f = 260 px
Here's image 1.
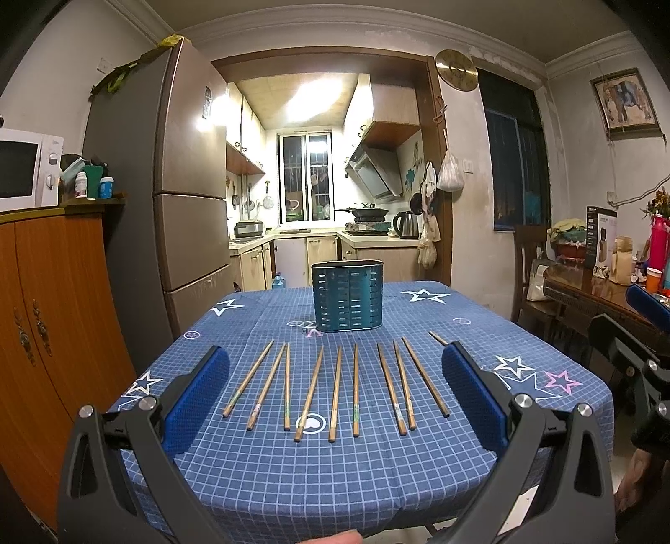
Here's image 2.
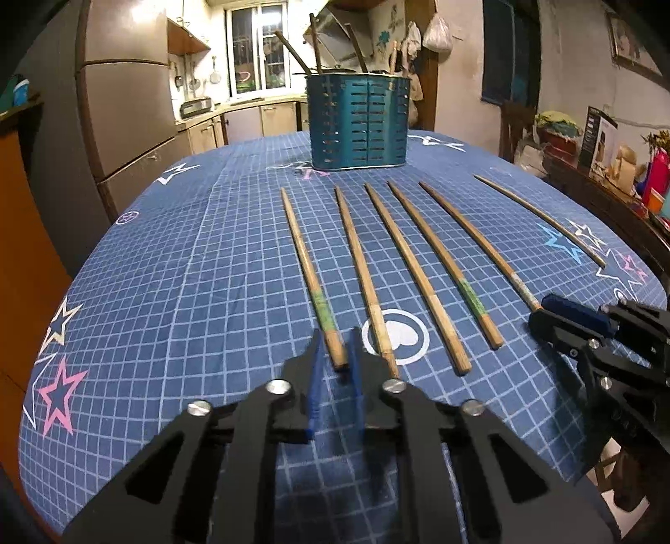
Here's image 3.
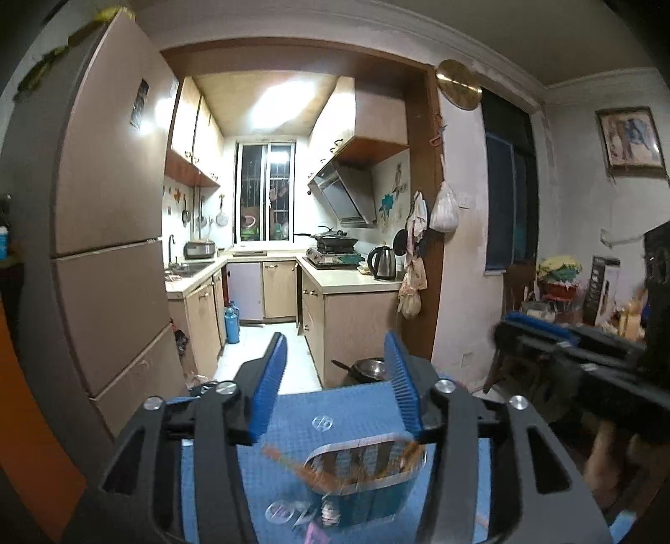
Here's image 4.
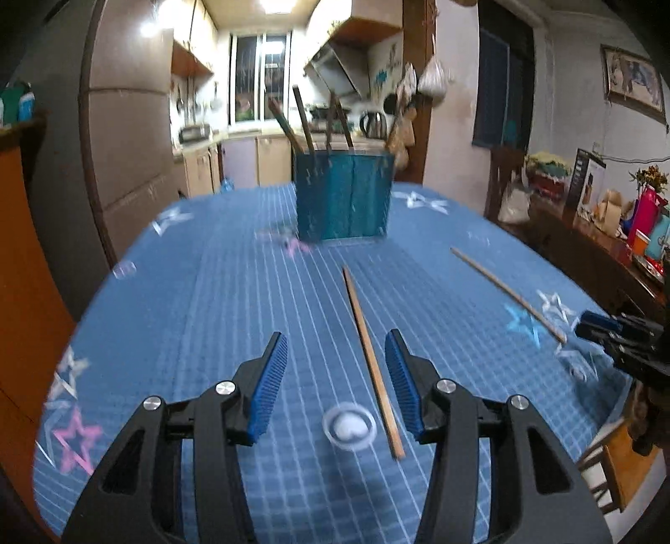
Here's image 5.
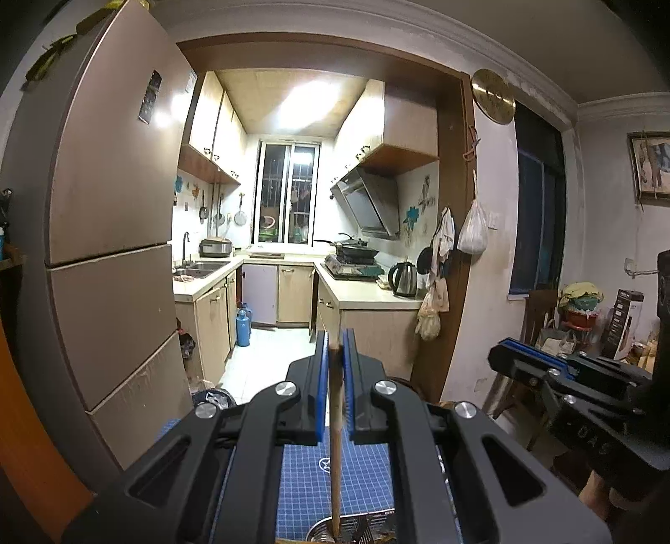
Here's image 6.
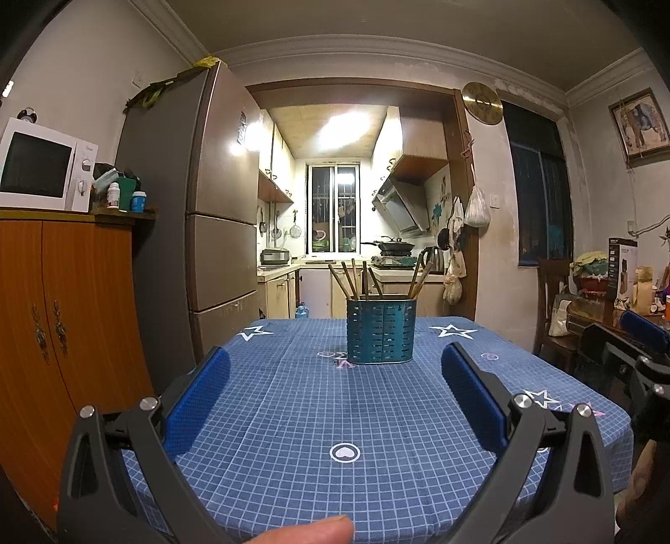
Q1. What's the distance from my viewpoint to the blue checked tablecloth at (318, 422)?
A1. 32.4 cm.

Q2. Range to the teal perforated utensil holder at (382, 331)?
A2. 51.6 cm.

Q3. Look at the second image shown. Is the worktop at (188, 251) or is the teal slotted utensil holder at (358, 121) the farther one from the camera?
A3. The teal slotted utensil holder.

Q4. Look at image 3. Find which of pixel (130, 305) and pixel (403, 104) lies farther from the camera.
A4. Pixel (403, 104).

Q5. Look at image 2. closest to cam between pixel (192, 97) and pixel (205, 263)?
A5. Pixel (205, 263).

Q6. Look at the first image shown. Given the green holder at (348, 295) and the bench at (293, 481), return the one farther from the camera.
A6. The green holder.

